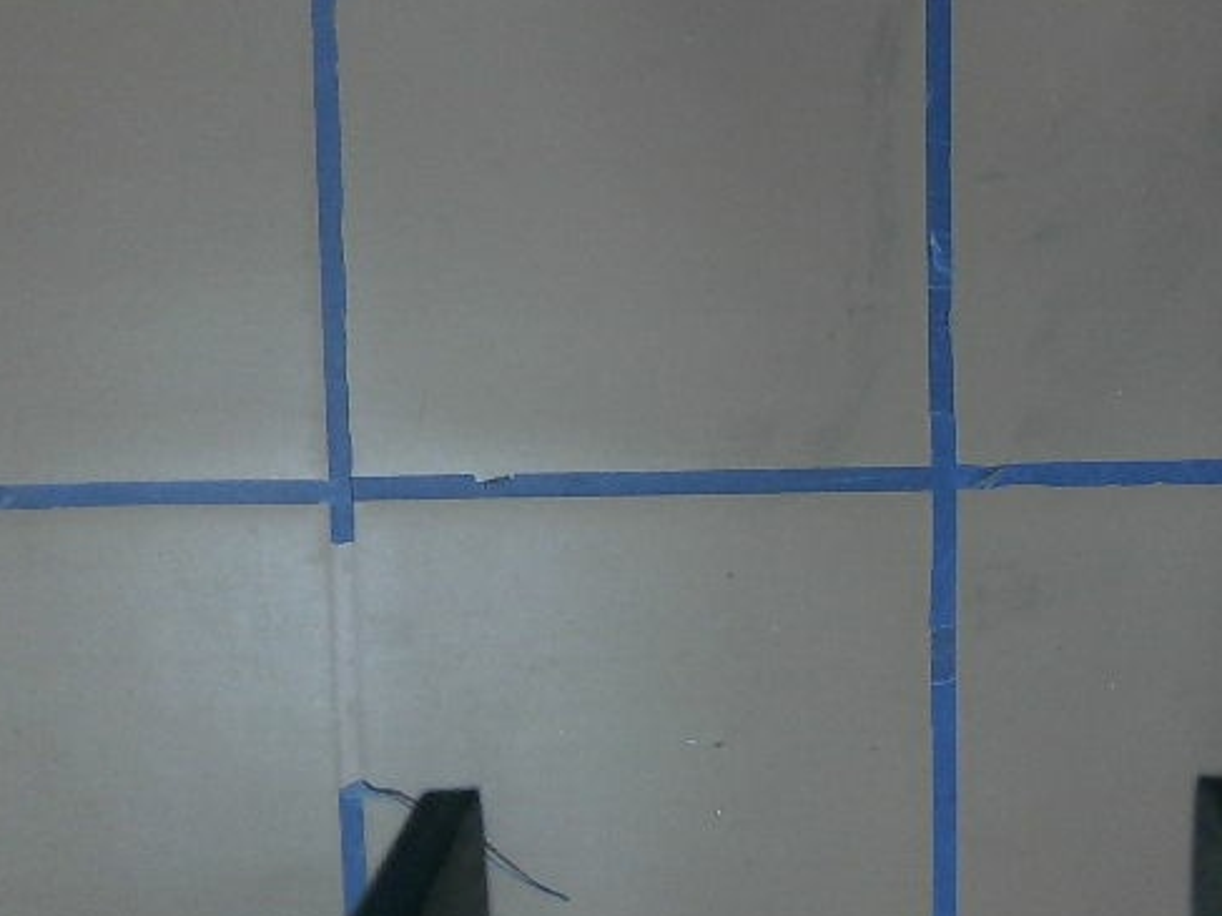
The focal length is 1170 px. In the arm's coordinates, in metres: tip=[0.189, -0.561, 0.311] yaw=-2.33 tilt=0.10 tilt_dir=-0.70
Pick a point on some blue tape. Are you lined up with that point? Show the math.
Blue tape: at (1060, 475)
Spot straight below the gripper: (787, 530)
Gap right in the picture ~ 0.111 m
Gap up in the picture ~ 0.020 m
Picture right, in the arm's axes = (cos(yaw), sin(yaw)) = (cos(-2.33), sin(-2.33)) = (-0.688, -0.725)
Picture up, in the arm's axes = (-sin(yaw), cos(yaw)) = (0.725, -0.688)
Move = gap right * picture right + gap up * picture up = 0.111 * (-0.688, -0.725) + 0.020 * (0.725, -0.688) = (-0.062, -0.094) m
Target = tip + move = (0.189, -0.561) + (-0.062, -0.094) = (0.127, -0.655) m
Distance to move = sqrt((-0.062)**2 + (-0.094)**2) = 0.113 m
Lined up (within 0.02 m)? 0.113 >= 0.02, so no
